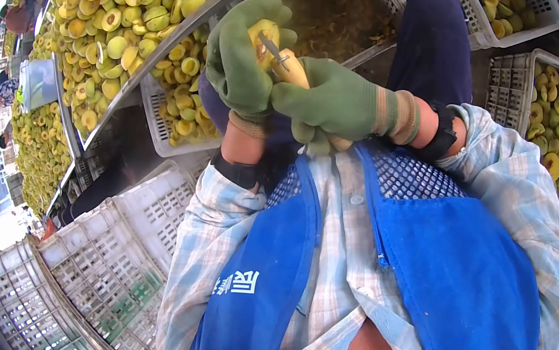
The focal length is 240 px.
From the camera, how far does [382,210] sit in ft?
0.55

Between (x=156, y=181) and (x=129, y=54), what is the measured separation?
1.194 ft

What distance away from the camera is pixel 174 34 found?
1.254ft

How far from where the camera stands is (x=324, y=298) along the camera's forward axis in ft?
0.45

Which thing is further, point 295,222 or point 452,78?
point 452,78

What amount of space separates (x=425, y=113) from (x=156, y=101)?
804mm

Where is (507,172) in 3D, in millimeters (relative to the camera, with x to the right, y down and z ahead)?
(226, 7, 156)

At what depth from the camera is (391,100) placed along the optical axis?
191 mm

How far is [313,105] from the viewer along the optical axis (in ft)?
0.63

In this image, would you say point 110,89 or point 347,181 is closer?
point 347,181

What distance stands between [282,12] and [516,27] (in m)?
0.71

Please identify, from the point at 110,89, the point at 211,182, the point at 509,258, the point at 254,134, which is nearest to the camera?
the point at 509,258

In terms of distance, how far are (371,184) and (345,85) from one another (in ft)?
0.28

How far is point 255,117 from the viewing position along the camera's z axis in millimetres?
247

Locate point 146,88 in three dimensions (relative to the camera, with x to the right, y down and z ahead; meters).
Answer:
(-0.457, -0.272, 0.671)

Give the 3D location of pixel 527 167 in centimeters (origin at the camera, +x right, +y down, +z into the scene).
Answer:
(24.8, 0.4, 14.1)

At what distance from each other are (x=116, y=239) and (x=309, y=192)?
53.1 cm

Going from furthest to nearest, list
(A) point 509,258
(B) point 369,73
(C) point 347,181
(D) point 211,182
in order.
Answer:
(B) point 369,73 → (D) point 211,182 → (C) point 347,181 → (A) point 509,258

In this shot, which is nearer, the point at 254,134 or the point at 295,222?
the point at 295,222

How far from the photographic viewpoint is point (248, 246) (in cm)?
20.4

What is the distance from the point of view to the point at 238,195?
0.951ft

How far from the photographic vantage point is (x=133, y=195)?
21.51 inches

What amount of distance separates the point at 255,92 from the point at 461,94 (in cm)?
31.0
